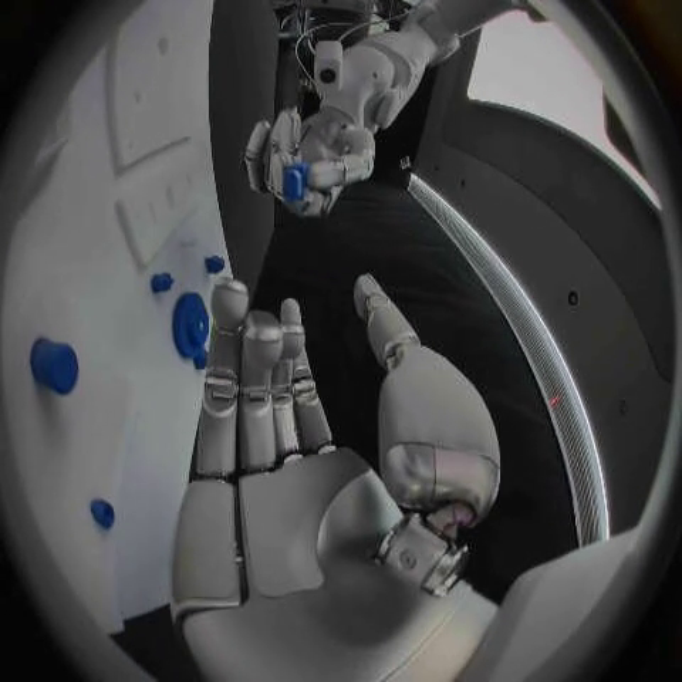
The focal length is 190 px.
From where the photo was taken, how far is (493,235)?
1.248 m

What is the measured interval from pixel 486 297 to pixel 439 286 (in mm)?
524

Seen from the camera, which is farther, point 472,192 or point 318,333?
point 472,192

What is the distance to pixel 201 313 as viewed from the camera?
18.8cm

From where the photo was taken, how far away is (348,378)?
2.505ft

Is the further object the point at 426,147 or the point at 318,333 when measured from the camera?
the point at 426,147

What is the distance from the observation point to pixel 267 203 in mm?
539

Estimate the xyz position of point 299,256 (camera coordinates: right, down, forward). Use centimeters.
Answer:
(-23.4, -42.9, 116.5)

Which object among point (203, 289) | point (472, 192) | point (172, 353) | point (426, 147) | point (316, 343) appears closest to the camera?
point (172, 353)

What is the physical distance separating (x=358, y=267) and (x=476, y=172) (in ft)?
4.985

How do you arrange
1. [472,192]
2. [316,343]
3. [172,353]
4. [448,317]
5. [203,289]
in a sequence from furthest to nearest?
[472,192] → [448,317] → [316,343] → [203,289] → [172,353]

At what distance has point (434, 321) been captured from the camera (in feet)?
3.395

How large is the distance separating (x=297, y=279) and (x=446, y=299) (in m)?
0.988

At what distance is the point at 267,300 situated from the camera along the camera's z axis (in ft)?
3.057

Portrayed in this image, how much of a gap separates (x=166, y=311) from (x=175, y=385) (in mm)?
65

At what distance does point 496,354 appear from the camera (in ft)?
3.249

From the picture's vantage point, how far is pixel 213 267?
22.1 cm

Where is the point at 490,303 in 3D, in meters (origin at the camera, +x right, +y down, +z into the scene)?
(1.288, -0.246, 1.273)

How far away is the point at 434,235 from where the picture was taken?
5.620 feet

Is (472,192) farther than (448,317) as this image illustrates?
Yes

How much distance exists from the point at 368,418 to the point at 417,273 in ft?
3.147

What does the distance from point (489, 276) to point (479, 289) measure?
18.5 cm

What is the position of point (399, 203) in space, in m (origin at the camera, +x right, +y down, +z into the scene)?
(0.776, -1.323, 2.022)
